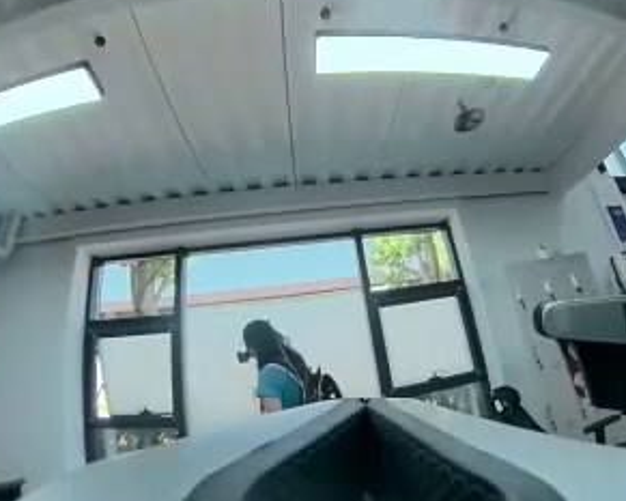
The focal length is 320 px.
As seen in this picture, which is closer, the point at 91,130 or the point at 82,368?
the point at 91,130

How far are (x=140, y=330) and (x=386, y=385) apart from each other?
7.202ft

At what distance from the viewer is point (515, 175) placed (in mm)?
2917

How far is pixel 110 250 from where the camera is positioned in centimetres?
291.9

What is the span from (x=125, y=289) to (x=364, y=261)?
2293 millimetres

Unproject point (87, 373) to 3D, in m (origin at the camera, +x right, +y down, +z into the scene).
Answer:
(-2.044, 1.093, 2.589)

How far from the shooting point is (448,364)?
265.7 cm

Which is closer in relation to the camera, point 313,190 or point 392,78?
point 392,78

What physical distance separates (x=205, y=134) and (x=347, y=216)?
4.453 feet

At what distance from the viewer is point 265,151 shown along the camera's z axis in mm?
2345

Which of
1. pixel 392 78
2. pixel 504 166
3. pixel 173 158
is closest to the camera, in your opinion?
pixel 392 78

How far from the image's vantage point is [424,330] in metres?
2.773

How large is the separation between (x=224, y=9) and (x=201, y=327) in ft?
7.927

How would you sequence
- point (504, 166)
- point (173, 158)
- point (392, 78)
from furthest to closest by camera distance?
1. point (504, 166)
2. point (173, 158)
3. point (392, 78)

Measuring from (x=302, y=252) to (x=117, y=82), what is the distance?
6.695 feet

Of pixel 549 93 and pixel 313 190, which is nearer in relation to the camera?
pixel 549 93

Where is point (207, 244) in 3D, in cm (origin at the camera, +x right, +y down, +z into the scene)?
(-98.8, -5.8, 301.6)

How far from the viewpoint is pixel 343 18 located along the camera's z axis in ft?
4.648

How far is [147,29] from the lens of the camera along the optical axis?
1.363 m

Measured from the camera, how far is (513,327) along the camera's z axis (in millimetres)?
2098

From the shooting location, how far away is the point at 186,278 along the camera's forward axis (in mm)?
2966

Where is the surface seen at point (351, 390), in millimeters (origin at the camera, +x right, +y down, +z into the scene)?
(310, 1192, 2628)

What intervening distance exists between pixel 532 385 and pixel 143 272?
3.430 meters
